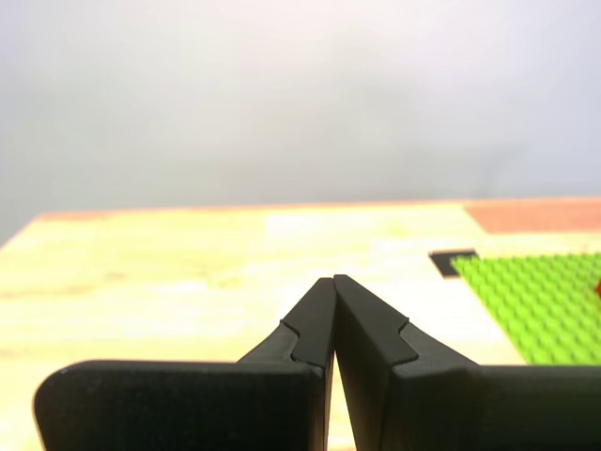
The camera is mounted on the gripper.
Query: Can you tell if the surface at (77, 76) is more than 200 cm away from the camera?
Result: No
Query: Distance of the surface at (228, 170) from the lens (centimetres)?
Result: 102.4 cm, roughly.
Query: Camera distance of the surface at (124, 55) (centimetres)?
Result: Roughly 86.6 cm from the viewpoint.
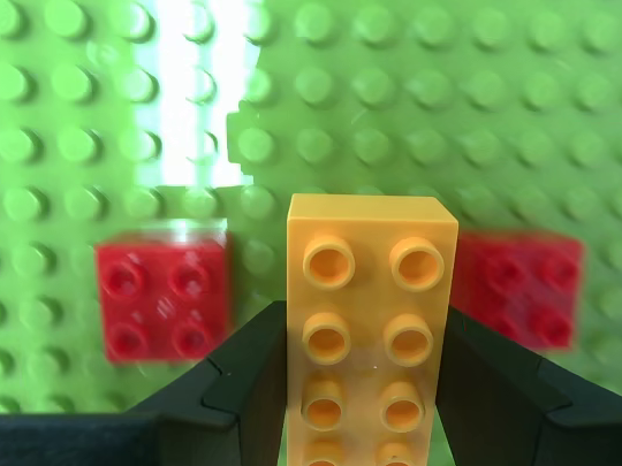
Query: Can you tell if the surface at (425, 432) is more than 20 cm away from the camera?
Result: No
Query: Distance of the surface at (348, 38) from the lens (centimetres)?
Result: 12.4 cm, roughly.
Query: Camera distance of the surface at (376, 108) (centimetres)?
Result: Roughly 12.7 cm from the viewpoint.
